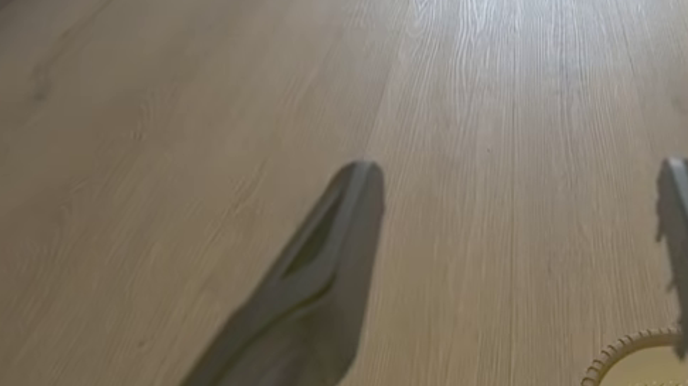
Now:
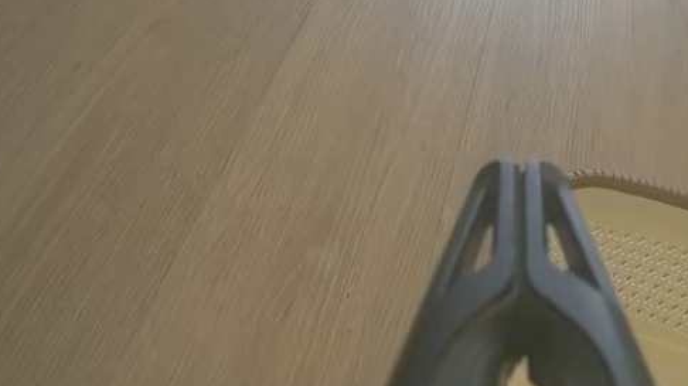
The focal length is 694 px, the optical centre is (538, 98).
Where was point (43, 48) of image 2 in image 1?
[106, 336]
